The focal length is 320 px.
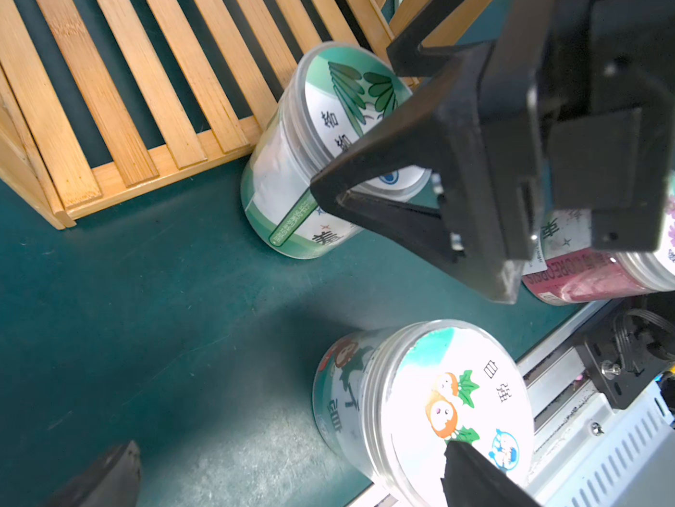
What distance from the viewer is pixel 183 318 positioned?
185 mm

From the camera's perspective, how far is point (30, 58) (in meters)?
0.16

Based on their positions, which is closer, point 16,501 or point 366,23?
point 16,501

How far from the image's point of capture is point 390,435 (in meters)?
0.14

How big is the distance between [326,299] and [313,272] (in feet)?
0.06

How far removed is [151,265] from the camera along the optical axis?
0.602 ft

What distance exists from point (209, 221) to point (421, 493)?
0.18 meters

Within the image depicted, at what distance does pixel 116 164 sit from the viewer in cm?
17.0

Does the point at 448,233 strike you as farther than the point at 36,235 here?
No

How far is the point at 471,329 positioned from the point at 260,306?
0.12 m

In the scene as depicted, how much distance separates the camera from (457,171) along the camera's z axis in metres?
0.08

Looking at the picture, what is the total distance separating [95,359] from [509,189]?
0.20 m

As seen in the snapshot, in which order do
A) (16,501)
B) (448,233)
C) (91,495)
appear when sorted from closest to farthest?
1. (91,495)
2. (448,233)
3. (16,501)

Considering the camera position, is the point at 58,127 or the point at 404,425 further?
the point at 58,127

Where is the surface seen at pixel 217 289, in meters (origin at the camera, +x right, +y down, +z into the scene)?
(-0.077, 0.022, 0.197)

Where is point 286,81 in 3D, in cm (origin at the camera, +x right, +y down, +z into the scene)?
(-3.8, -11.4, 23.1)

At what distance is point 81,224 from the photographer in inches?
6.77

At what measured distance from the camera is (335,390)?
178 mm

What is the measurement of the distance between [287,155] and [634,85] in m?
0.11

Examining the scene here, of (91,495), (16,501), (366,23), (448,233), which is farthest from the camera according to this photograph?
(366,23)

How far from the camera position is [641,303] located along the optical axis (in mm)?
341

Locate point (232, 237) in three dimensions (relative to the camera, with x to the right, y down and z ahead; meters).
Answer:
(-0.071, -0.009, 0.208)

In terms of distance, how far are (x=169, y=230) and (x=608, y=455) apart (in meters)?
0.39
